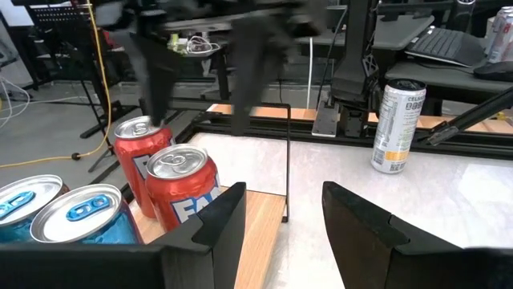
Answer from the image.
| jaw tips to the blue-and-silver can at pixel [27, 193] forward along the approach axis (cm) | 6.1 |
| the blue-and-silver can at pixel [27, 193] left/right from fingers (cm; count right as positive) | -17.3 |
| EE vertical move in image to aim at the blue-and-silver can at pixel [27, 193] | down |
